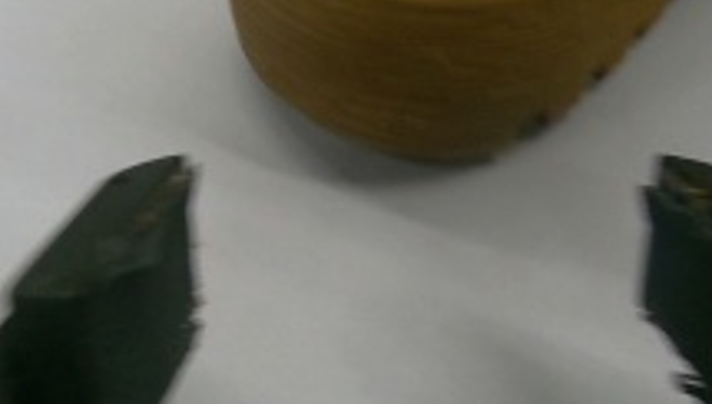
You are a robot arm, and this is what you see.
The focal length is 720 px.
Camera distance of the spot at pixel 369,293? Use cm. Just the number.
13.9
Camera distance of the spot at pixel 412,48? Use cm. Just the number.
12.4
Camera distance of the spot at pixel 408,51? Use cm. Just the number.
12.5
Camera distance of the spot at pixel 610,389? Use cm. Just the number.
12.6
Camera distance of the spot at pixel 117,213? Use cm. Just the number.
8.3
